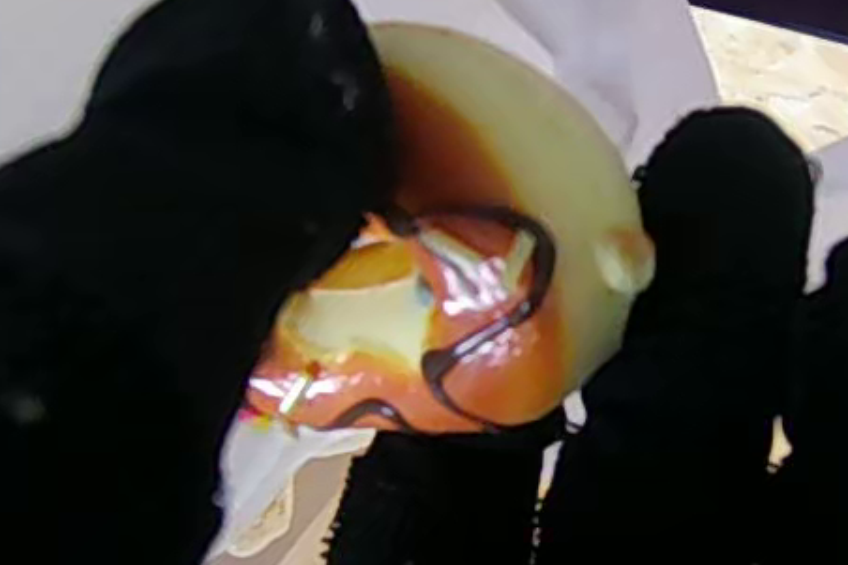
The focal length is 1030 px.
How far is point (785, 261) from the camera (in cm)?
10.7
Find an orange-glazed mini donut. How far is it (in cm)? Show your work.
Location: (458, 321)
Endpoints: (415, 430), (538, 71)
Size in the image = sqrt((538 - 415)^2 + (430 - 71)^2) = 379 px
Physical size ≈ 3.8 cm
Depth = focal length * physical size / size in the image = 1030 * 3.8 / 379 = 10.3 cm
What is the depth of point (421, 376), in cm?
10.4
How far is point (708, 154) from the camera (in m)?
0.107
